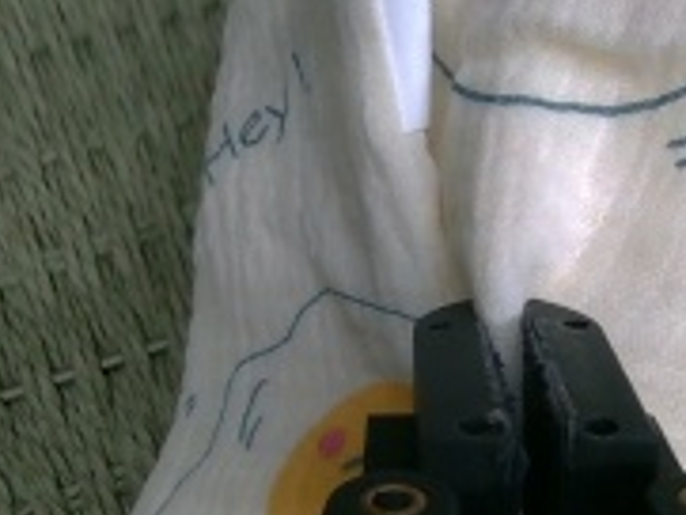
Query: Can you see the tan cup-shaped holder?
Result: No
Query: At which pixel can you see the cloth, and how far away, in cm?
Result: <574, 225>, 11 cm
